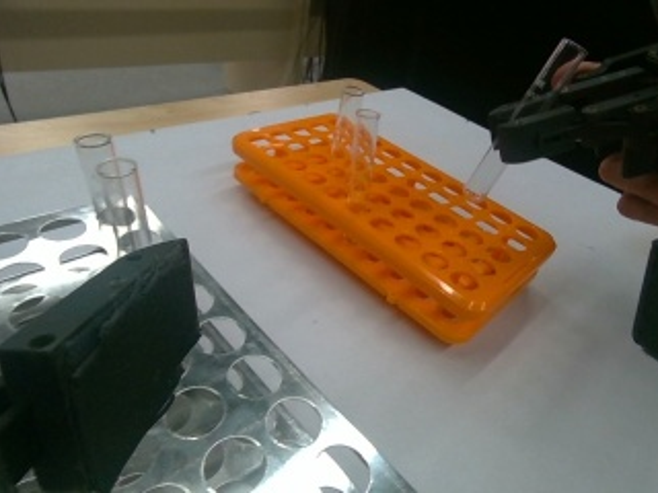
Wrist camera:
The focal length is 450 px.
Between the point at x=81, y=138 and the point at x=492, y=224, the more distant from the lens is the point at x=492, y=224.
The camera is separated from the point at x=377, y=296 by twelve inches.
The distance from the point at x=325, y=418 to the point at x=619, y=393 is nine inches.
The distance from the camera to the point at x=619, y=393 is eleven inches.
Between the point at x=492, y=224 and the point at x=377, y=296, the distance is four inches.
The camera is separated from the point at x=412, y=323 by twelve inches.
